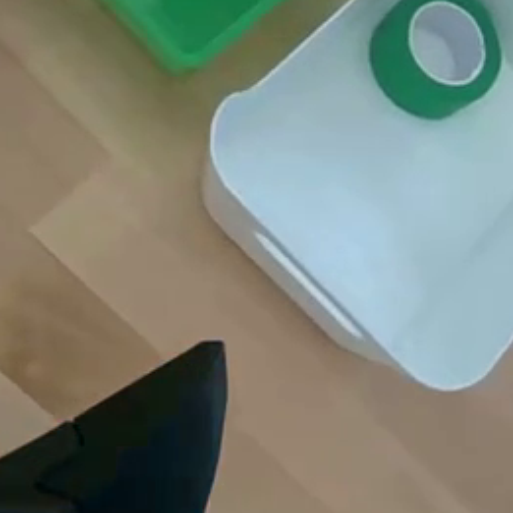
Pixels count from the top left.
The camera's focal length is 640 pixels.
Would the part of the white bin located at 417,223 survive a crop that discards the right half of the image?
no
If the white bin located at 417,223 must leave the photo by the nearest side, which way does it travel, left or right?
right
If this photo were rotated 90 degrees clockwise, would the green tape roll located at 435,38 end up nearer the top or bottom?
bottom
